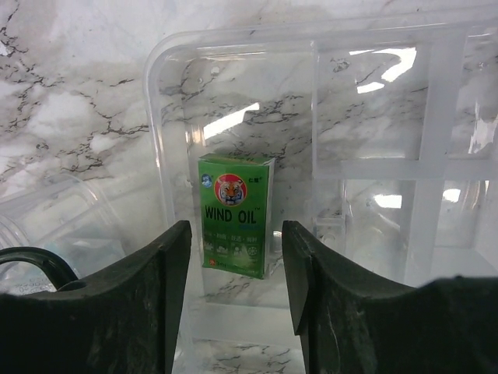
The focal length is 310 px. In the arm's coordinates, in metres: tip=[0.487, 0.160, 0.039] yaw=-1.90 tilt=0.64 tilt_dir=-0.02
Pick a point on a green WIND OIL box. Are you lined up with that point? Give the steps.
Green WIND OIL box: at (236, 183)
Spot straight below the gripper: (236, 226)
Gap right in the image ~ 0.003 m
Gap up in the image ~ 0.024 m
Image right, in the arm's axes = (cos(yaw), sin(yaw)) = (cos(-1.90), sin(-1.90)) = (-0.323, -0.946)
Image up, in the arm's axes = (-sin(yaw), cos(yaw)) = (0.946, -0.323)
Move = gap right * image right + gap up * image up = 0.003 * (-0.323, -0.946) + 0.024 * (0.946, -0.323) = (0.022, -0.011) m
New position = tip + move = (0.487, 0.160) + (0.022, -0.011) = (0.509, 0.149) m
Length of the move = sqrt(0.022**2 + (-0.011)**2) = 0.025 m
Lined up (within 0.02 m)? 0.025 >= 0.02, so no
